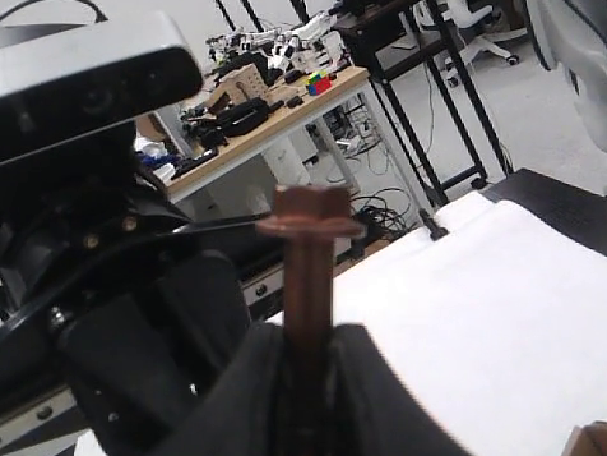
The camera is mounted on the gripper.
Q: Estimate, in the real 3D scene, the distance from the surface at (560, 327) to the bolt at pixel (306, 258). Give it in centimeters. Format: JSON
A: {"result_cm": 49.2}
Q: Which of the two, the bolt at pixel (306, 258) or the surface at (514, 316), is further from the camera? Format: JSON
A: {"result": "surface at (514, 316)"}
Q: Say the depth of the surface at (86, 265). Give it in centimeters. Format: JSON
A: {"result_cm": 18.9}
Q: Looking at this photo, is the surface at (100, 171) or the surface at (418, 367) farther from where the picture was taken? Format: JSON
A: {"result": "surface at (418, 367)"}
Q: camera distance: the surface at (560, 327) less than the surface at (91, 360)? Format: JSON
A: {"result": false}
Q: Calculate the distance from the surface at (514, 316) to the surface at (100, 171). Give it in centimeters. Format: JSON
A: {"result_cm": 46.9}
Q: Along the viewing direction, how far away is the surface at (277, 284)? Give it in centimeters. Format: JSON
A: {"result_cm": 22.6}
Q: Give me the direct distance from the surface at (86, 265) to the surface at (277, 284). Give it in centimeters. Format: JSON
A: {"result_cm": 6.7}
